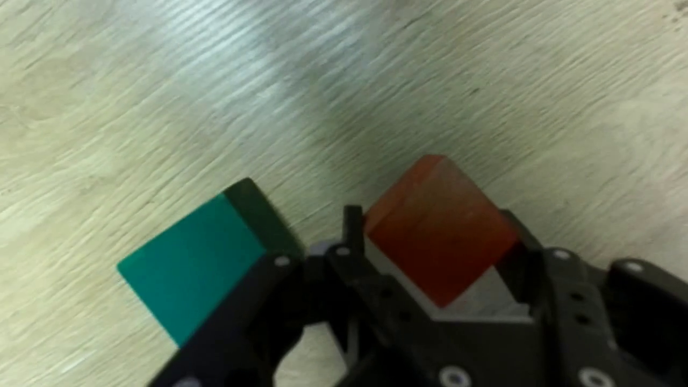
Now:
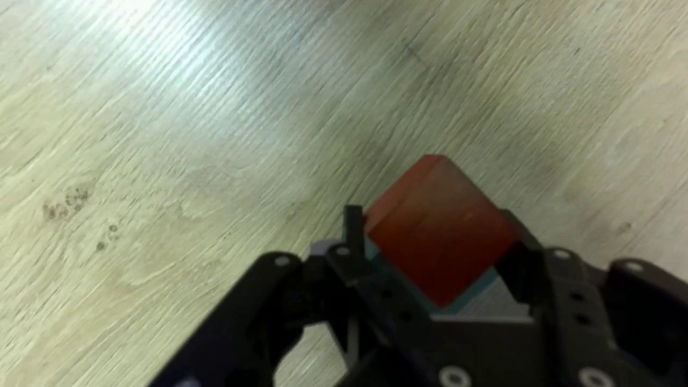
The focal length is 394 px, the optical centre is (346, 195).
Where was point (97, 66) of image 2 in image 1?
out of view
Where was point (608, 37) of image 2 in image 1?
[517, 85]
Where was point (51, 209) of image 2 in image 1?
out of view
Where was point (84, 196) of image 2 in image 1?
out of view
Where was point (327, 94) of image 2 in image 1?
[161, 61]
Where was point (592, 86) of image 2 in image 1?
[484, 137]
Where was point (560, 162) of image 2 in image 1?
hidden
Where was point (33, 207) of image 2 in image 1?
out of view
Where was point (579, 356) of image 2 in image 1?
on the gripper
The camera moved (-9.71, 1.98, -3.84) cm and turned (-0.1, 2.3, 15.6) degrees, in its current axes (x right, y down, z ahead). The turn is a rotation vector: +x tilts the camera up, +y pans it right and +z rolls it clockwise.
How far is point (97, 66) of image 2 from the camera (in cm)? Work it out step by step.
Same point in image 1: out of view, so can't triangulate
Depth ≈ 20.4 cm
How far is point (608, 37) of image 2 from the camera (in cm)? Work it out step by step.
Same point in image 1: (517, 85)
Lens distortion: small
With the camera's turn undone = (517, 85) rotated by (0.1, -2.3, -15.6) degrees = (464, 47)
Parallax in x = 464 − 608 = -144 px
Pixels from centre = 464 − 346 = 118 px
Depth = (focal length × move right − pixels from centre × move ahead) / parallax = (394 × (-9.71) − 118 × (-3.84)) / (-144) = (-3825.74 − (-453.12)) / (-144) = -3372.62 / (-144) = 23.4 cm
